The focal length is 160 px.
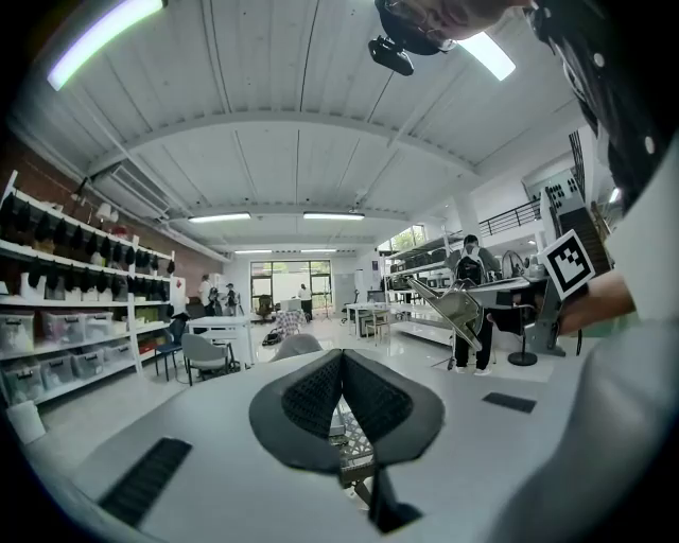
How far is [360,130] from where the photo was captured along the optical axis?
1321 mm

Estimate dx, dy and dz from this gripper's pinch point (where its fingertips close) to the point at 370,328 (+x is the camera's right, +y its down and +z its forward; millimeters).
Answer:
(691, 1253, 3402)

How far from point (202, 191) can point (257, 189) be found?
102.3 cm

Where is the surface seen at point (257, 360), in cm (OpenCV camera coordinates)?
(-143.6, 154.3, 238.9)

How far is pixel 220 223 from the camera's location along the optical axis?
334.6cm

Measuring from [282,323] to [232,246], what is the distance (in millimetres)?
2939

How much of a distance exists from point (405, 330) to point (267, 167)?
13.481 ft

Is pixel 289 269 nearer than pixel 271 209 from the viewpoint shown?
No

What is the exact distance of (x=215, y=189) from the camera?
7.066 feet

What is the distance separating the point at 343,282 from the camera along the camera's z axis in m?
5.062

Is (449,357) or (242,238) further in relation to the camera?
(242,238)

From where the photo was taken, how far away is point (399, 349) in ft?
8.648

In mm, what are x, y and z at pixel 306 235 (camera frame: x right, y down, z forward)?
(-1040, -1079, 4758)

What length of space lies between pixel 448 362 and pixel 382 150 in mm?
3058

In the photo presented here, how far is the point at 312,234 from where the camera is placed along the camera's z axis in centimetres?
481.7

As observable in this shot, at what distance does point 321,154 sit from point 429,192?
219.7 centimetres

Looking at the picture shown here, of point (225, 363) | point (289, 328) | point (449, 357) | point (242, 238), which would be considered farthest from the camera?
point (242, 238)

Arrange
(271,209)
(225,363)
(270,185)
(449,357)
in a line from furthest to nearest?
1. (271,209)
2. (270,185)
3. (449,357)
4. (225,363)

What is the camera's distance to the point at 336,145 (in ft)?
5.667

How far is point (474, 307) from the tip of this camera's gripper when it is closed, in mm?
210

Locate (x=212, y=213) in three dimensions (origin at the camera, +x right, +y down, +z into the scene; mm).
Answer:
(-2547, -1154, 2607)

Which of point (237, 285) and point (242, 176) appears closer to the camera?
point (242, 176)

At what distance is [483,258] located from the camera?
1219 mm

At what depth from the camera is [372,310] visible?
11.269 ft

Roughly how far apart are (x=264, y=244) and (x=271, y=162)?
2.969m

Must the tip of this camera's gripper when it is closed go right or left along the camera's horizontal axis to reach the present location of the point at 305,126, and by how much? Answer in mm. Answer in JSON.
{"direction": "left", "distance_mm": 351}

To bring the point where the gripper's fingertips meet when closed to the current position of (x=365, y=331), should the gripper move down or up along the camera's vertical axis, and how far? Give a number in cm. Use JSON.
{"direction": "down", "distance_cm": 132.3}
